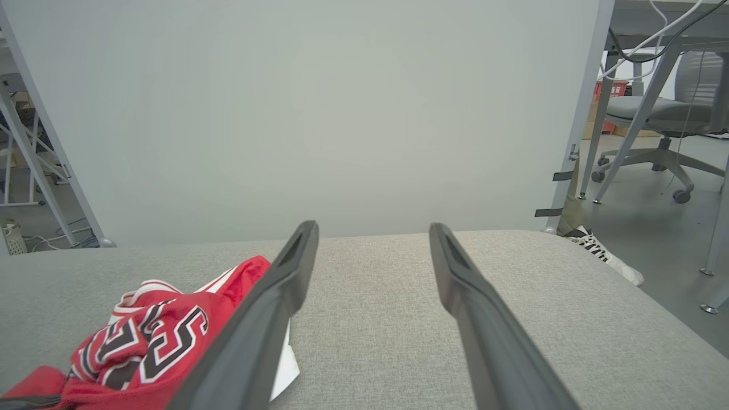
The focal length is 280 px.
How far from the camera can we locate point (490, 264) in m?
0.37

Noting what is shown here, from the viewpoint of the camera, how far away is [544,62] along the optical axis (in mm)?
538

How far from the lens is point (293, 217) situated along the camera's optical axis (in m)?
0.69

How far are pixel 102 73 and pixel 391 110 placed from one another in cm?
61.3

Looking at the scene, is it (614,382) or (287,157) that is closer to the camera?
(614,382)

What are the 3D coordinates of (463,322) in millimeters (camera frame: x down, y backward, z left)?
(32, -74, -27)

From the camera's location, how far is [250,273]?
0.33m

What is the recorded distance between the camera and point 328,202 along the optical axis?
674 mm

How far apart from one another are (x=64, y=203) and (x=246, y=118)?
1999 millimetres

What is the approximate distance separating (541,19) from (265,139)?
59.8 centimetres

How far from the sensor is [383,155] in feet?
2.04

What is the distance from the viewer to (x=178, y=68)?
55.7cm

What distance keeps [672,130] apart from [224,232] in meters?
1.96

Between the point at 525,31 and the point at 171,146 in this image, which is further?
the point at 171,146

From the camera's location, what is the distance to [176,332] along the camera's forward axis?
19.4 cm

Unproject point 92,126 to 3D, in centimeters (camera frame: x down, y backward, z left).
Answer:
(-17.5, -60.9, 61.6)

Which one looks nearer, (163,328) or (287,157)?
(163,328)
